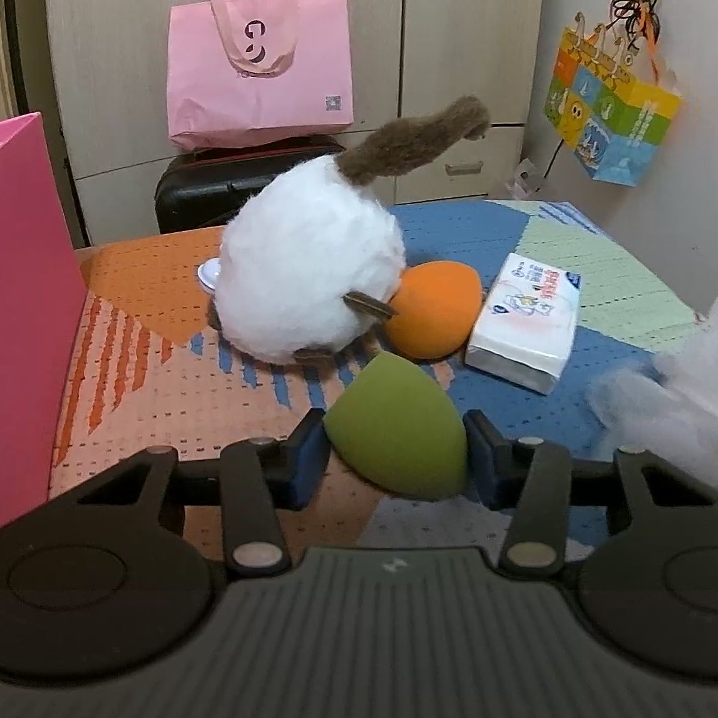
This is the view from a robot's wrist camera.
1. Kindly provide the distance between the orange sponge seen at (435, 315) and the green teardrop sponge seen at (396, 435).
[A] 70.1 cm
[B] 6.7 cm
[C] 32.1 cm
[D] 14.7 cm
B
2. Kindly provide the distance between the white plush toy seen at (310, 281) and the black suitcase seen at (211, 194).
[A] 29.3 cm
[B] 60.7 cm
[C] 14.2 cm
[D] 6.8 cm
B
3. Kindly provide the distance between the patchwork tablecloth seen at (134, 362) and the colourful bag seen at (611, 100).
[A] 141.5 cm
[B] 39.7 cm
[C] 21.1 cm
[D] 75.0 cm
D
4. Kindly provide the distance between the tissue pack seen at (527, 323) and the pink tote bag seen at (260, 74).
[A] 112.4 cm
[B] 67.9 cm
B
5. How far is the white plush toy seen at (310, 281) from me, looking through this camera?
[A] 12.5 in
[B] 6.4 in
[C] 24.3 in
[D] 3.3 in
B
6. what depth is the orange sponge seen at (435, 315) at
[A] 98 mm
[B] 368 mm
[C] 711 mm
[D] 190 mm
D
